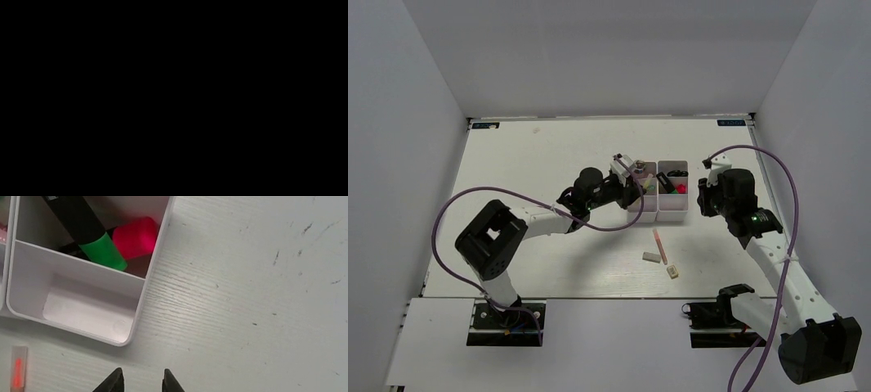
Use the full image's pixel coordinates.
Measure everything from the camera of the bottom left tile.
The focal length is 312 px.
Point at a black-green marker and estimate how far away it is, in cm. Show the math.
Pixel: (64, 210)
Opposite edges: (55, 215), (82, 196)
Apparent size = √((82 - 55)² + (215 - 196)²) = 33 px
Real size ≈ 2.2 cm
Distance from the camera = focal length × real size / apparent size = 312 × 2.2 / 33 = 20.8 cm
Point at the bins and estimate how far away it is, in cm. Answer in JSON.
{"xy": [72, 309], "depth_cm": 29.4}
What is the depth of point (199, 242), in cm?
30.4
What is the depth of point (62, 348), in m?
0.296
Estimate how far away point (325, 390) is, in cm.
30.3
